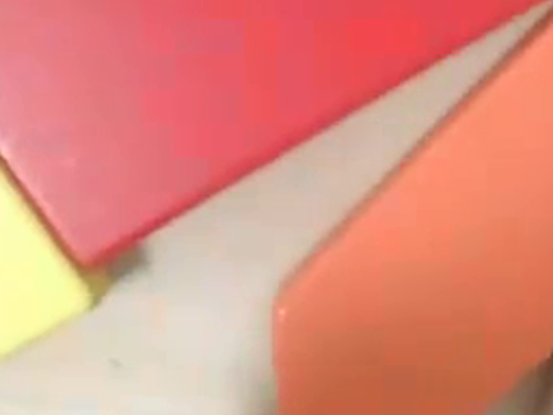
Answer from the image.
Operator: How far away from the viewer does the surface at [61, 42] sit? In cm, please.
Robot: About 10.3cm
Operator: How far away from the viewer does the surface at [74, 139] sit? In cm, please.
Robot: About 10.5cm
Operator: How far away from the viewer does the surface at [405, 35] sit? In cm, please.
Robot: About 9.9cm
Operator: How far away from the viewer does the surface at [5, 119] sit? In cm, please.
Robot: About 10.5cm
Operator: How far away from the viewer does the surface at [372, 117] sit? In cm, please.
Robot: About 10.6cm
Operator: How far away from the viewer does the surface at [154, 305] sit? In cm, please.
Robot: About 11.4cm
